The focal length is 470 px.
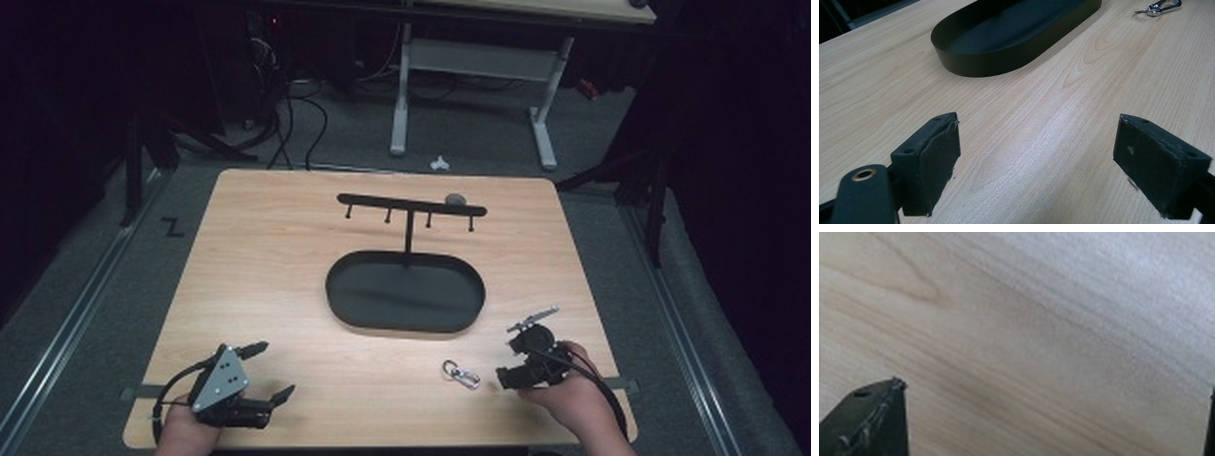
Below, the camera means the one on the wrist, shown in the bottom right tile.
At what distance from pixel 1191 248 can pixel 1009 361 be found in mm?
58

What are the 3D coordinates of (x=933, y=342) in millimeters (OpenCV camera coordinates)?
(-22, 0, 124)

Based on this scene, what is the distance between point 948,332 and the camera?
4.90 inches

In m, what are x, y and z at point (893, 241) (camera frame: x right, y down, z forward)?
(-0.032, -0.026, 0.127)

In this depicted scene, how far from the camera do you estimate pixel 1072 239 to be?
0.425 feet

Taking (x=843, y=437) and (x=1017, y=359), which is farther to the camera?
(x=1017, y=359)

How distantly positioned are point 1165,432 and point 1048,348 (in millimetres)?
39

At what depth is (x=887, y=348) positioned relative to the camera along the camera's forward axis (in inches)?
4.85

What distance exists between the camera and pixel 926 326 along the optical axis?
12.4 centimetres

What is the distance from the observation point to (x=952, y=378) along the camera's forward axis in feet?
0.404

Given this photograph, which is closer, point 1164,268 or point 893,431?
point 893,431

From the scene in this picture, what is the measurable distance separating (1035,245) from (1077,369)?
0.113ft

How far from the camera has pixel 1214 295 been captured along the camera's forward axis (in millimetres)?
130

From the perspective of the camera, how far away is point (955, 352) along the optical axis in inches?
4.88

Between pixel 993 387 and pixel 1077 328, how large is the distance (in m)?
0.027

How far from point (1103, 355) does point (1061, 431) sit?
0.91 inches

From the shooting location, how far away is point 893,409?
0.089 metres

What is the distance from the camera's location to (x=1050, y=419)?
4.85 inches

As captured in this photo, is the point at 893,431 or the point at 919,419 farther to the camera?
the point at 919,419

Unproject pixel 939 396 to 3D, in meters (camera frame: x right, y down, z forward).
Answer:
(-0.020, 0.014, 0.122)
